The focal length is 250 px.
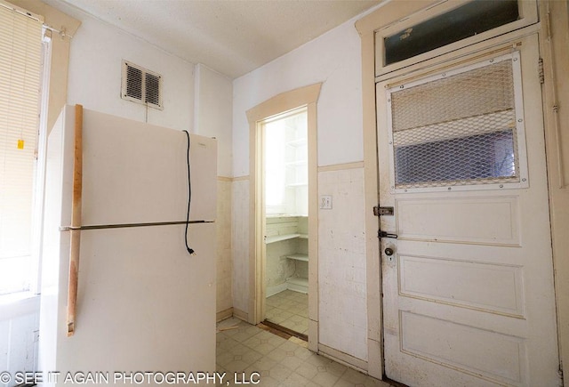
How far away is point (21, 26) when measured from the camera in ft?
5.46

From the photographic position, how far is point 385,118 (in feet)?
6.00

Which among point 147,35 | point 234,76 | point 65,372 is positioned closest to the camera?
point 65,372

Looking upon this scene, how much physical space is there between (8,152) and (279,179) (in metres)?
2.99

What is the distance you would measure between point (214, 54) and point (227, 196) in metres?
1.49

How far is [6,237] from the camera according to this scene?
1.60 m

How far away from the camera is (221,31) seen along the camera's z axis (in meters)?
2.19

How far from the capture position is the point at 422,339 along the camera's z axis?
5.36ft

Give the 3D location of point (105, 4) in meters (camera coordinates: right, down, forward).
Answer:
(-1.37, -1.44, 1.88)

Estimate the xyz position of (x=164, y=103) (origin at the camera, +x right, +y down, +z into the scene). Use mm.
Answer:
(-1186, -884, 2432)

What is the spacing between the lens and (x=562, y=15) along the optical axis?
127 centimetres

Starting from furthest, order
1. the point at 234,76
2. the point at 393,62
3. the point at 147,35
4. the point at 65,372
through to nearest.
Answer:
the point at 234,76
the point at 147,35
the point at 393,62
the point at 65,372

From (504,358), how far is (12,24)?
12.0 feet

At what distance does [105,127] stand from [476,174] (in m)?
2.05

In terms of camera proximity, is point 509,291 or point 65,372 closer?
point 65,372

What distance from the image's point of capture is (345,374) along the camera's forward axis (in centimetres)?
184

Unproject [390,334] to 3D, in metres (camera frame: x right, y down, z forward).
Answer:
(0.75, 0.99, 1.75)

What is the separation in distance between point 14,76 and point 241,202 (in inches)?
77.1

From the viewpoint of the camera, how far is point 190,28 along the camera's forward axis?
2.16 metres

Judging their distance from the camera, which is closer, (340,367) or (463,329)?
(463,329)

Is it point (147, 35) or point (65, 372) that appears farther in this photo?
point (147, 35)

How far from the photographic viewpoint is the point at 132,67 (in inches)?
87.2

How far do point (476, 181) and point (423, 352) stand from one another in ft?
3.80
